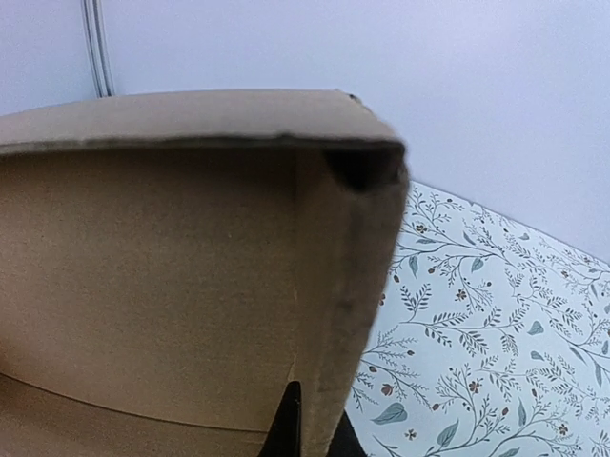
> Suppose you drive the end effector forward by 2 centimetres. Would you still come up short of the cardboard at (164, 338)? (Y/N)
Y.
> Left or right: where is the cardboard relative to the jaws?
left
